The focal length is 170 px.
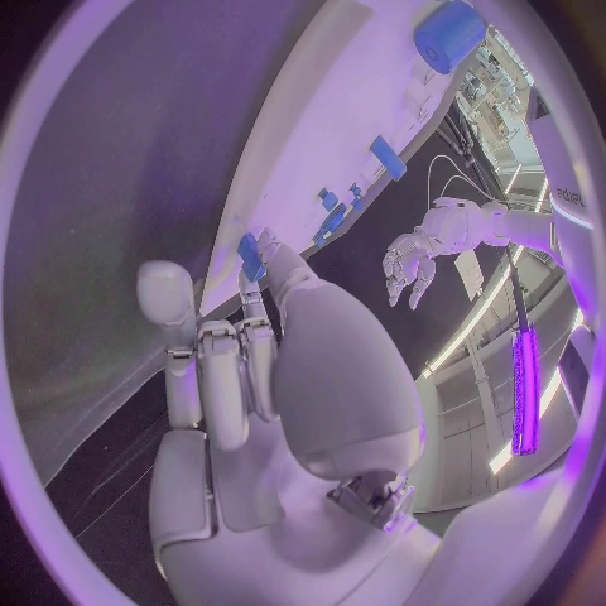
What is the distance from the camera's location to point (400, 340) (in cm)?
111.0

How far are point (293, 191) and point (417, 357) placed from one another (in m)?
1.417

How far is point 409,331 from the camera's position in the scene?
3.555 ft

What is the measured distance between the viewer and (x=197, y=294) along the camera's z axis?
0.449 feet

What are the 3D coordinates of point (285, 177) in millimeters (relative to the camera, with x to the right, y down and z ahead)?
(-7, -56, 85)

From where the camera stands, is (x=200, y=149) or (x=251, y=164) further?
(x=251, y=164)

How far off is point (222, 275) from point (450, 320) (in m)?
1.481

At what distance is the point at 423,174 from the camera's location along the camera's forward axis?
0.622 metres

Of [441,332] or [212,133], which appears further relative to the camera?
[441,332]

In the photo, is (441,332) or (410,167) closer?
(410,167)

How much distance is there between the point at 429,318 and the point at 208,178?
1.397m

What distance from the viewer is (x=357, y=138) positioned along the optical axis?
10.0cm

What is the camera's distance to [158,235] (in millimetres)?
65

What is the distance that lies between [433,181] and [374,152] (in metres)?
0.860

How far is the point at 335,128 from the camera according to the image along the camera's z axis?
7.5 cm

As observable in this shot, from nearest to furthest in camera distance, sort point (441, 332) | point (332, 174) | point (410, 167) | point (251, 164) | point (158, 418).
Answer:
point (251, 164)
point (332, 174)
point (158, 418)
point (410, 167)
point (441, 332)

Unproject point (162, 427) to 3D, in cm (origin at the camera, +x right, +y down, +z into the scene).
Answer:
(-52.9, 38.9, 46.7)

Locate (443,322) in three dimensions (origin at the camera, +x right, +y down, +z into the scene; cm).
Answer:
(108.8, 12.2, 100.5)

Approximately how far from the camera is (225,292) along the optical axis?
0.606ft

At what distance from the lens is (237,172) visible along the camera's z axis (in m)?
0.076

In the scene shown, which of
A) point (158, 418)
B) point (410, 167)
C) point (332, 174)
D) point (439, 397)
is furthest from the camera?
point (439, 397)

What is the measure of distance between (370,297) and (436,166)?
76.3cm
